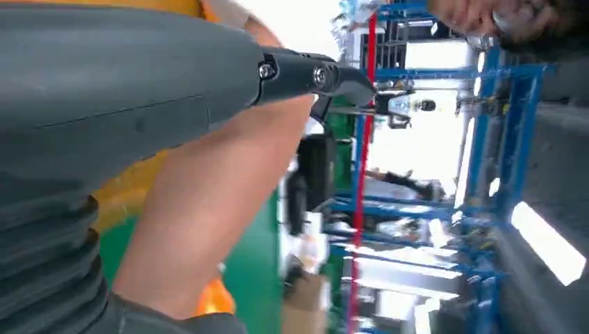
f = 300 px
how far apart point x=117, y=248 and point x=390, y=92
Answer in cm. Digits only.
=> 345.8
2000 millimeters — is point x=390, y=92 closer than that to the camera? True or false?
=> False
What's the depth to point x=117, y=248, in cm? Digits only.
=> 34.2
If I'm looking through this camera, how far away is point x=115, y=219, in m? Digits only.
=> 0.336
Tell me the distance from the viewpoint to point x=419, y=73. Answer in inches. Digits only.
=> 83.9
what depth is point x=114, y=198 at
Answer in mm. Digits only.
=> 331
